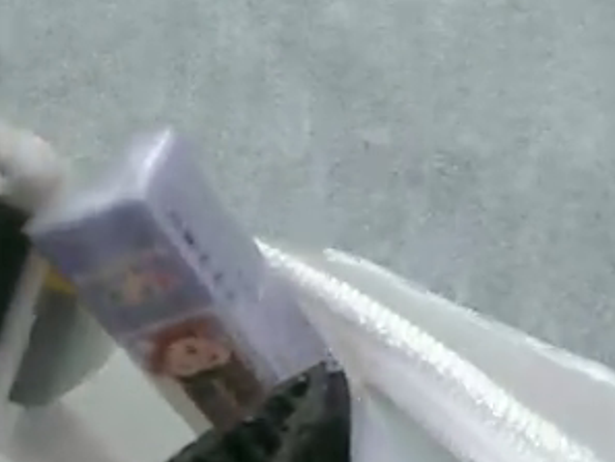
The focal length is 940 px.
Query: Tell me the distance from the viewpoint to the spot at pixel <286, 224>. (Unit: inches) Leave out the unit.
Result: 13.7
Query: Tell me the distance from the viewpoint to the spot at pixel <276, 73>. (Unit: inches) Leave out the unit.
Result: 14.8
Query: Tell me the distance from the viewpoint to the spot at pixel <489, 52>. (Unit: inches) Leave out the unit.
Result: 14.4
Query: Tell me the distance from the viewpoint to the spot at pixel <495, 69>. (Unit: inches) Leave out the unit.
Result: 14.3
